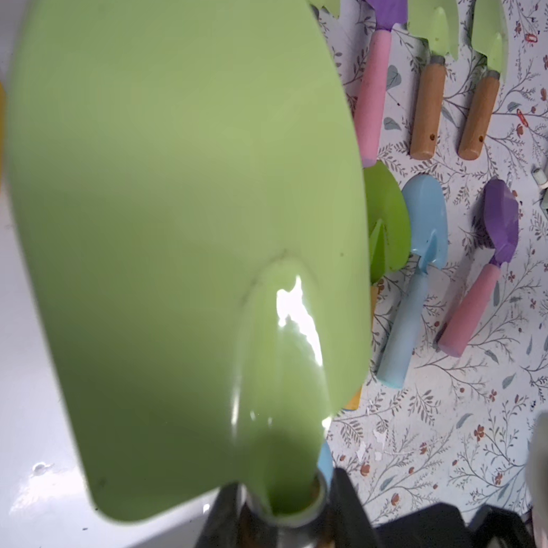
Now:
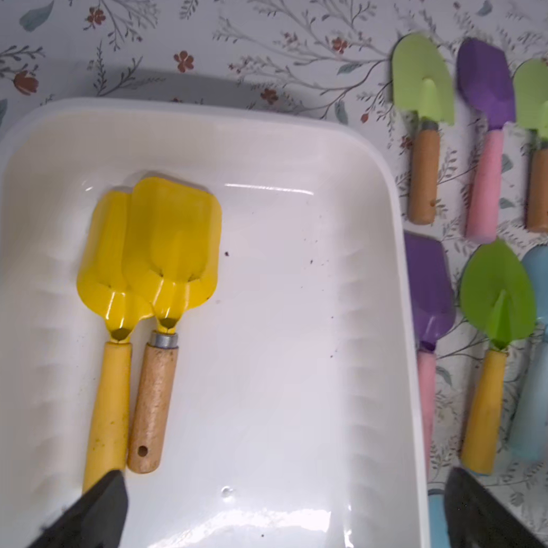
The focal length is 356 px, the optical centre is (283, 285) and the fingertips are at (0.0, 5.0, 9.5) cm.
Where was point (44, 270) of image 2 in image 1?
out of view
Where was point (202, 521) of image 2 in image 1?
[6, 508]
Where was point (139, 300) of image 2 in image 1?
out of view
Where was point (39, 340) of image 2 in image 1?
out of view
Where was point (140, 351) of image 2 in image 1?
out of view
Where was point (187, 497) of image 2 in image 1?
out of view
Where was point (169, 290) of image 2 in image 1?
out of view
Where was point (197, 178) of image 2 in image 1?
out of view
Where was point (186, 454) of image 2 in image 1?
out of view
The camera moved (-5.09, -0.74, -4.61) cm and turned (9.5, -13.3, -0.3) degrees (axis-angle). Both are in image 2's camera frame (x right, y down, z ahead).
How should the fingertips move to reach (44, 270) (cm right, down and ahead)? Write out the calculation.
Same point in image 1: out of view, so can't triangulate
Depth by eye ≈ 22.7 cm
Right of the camera = (x - centre x) · depth / focal length = (44 - 283) · 22.7 / 356 = -15.2 cm
Down from the camera = (y - centre y) · depth / focal length = (270 - 285) · 22.7 / 356 = -1.0 cm
Offset = (right, down, depth) - fingertips = (-15.2, -1.0, 22.7) - (0.0, 5.0, 9.5) = (-15.2, -6.0, 13.2) cm
If I closed now, would that point be between the fingertips? no
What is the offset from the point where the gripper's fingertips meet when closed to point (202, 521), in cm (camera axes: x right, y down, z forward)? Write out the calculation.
Same point in image 1: (6, 508)
Lens distortion: small
With the camera's turn undone = (6, 508) rotated by (-9.5, 13.3, 0.3) degrees = (96, 557)
Disparity in x = 96 - 202 = -106 px
Pixels from centre = 96 - 283 = -187 px
Depth = (focal length · move right - pixels from centre · move ahead) / disparity = (356 · (-5.09) - (-187) · (-4.61)) / (-106) = (-1812.04 - 862.07) / (-106) = -2674.11 / (-106) = 25.2 cm
Right of the camera ≈ -5.8 cm
Down from the camera ≈ 15.6 cm
Offset = (right, down, depth) - fingertips = (-5.8, 15.6, 25.2) - (0.0, 5.0, 9.5) = (-5.8, 10.6, 15.7) cm
If I closed now, would that point be between the fingertips? no
